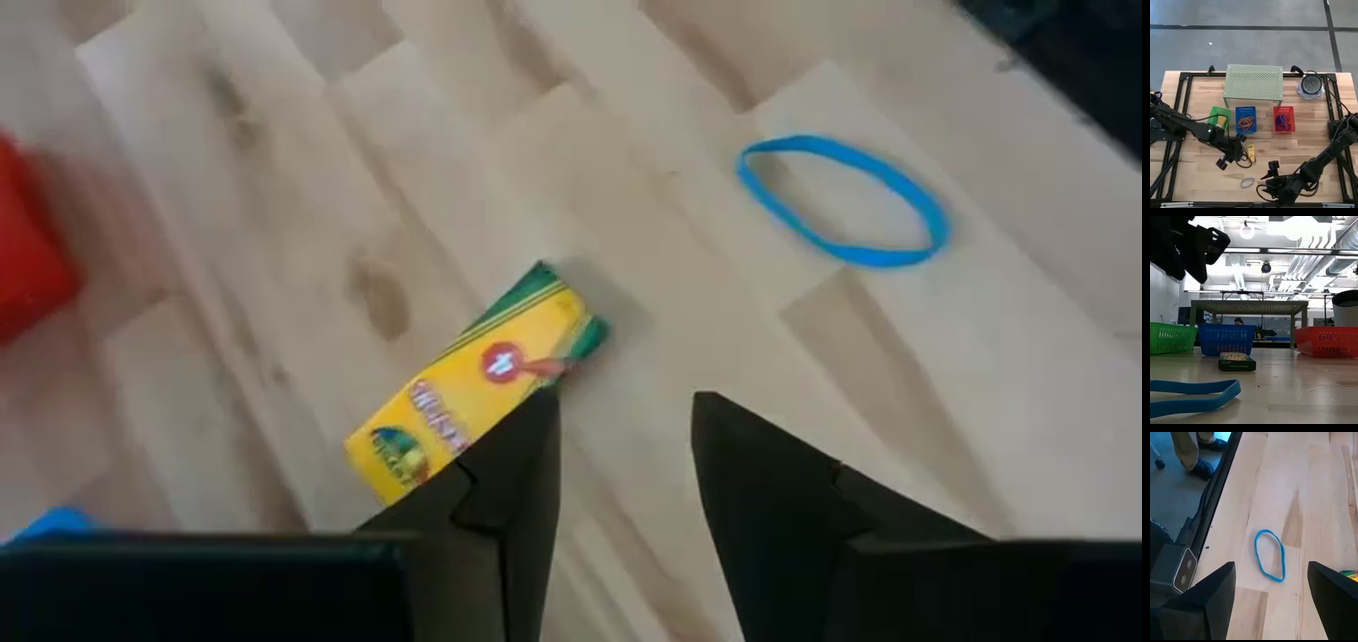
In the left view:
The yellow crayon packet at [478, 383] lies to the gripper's left.
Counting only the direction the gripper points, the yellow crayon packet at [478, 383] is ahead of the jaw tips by 0.084 m.
